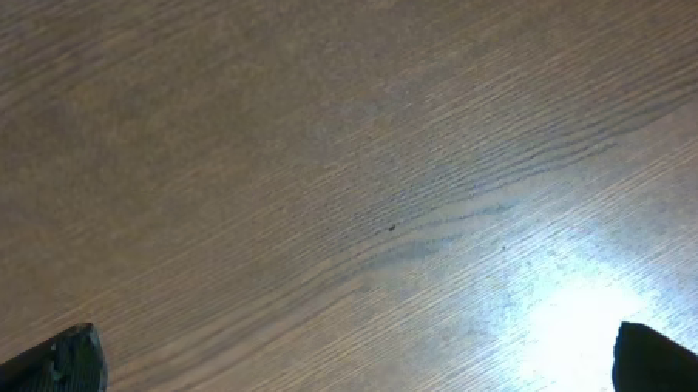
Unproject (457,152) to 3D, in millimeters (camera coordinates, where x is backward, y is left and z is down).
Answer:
(-283, -62, -25)

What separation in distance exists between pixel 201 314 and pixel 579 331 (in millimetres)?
223

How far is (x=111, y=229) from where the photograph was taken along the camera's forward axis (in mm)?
260

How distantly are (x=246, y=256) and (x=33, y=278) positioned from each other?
10.9cm

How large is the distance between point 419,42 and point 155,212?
0.169 metres

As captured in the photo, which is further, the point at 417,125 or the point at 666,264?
the point at 666,264

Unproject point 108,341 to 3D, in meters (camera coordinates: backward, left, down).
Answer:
(-0.267, 0.127, 0.077)

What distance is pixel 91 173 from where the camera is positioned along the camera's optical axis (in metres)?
0.256

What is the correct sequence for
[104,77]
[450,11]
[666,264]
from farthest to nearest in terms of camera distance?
[666,264] > [450,11] > [104,77]

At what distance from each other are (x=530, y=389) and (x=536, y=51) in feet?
0.659

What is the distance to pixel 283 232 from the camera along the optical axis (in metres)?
0.274

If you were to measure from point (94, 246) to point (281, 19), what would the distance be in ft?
0.504

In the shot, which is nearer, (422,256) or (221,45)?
(221,45)

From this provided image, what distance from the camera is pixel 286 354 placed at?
282 millimetres

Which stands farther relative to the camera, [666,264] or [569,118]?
[666,264]

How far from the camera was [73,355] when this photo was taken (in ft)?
0.296

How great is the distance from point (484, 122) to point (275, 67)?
12.0 centimetres

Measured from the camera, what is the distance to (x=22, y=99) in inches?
9.70

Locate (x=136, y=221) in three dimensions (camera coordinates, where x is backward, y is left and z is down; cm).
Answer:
(-26.2, 11.1, 1.3)

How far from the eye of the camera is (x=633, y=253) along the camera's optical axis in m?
0.307

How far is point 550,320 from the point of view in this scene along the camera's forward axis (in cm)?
30.4

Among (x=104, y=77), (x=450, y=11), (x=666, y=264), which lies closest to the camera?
(x=104, y=77)

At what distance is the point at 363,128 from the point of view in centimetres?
27.4
